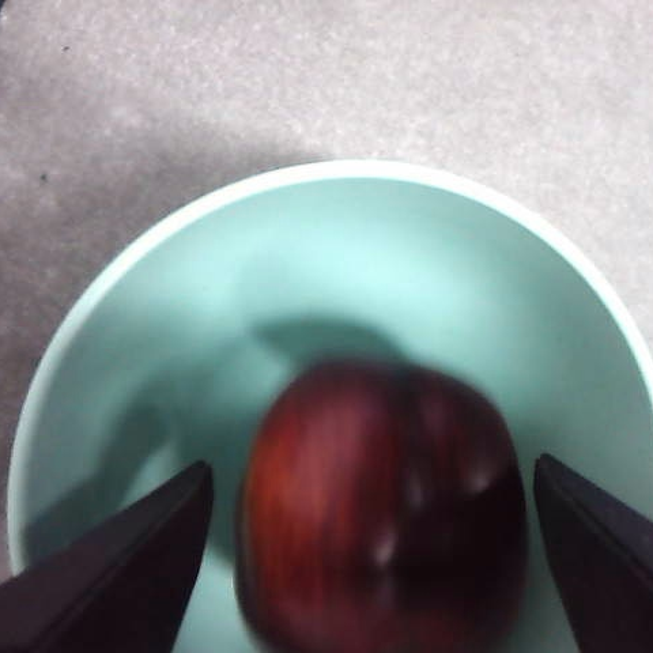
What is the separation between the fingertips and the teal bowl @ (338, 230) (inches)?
2.1 inches
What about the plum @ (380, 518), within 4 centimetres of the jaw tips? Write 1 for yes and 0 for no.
1
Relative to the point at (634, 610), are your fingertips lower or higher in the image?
higher
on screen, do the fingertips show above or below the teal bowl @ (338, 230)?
below
